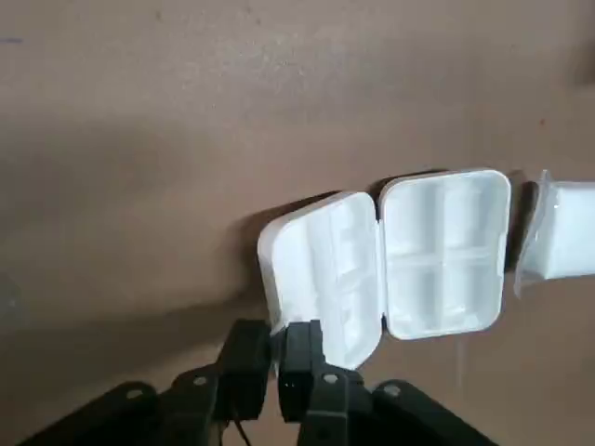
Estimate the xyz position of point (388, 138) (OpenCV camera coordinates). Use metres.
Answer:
(0.051, -0.051, 0.209)

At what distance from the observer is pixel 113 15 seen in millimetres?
146

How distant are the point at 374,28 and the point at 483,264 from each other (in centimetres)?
15.4

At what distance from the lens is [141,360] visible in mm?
195

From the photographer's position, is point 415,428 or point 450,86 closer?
point 415,428

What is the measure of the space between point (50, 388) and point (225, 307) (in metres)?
0.095

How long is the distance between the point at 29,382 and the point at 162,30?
180 millimetres

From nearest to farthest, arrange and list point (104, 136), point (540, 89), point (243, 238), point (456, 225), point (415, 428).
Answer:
point (415, 428), point (104, 136), point (243, 238), point (456, 225), point (540, 89)

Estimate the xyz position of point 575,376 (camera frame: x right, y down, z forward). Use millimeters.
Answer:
(284, 155, 368)

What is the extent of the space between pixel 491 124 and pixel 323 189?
12.4 cm

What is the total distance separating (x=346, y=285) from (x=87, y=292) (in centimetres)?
13.4

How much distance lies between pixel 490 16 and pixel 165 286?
0.241 m

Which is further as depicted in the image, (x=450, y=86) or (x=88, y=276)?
(x=450, y=86)

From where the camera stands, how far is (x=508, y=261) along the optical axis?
0.276 meters

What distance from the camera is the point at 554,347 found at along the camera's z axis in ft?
1.110

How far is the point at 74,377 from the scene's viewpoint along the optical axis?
0.605 ft

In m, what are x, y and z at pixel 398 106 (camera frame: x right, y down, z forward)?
(0.056, -0.069, 0.206)

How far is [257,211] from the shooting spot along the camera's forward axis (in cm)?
19.3

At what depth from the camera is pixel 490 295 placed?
0.231m

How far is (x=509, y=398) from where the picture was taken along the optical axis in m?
0.334

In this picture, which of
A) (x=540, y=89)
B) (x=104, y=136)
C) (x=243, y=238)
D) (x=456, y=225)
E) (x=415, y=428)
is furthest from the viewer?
(x=540, y=89)

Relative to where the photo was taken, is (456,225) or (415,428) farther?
(456,225)

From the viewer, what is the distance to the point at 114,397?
9.0cm
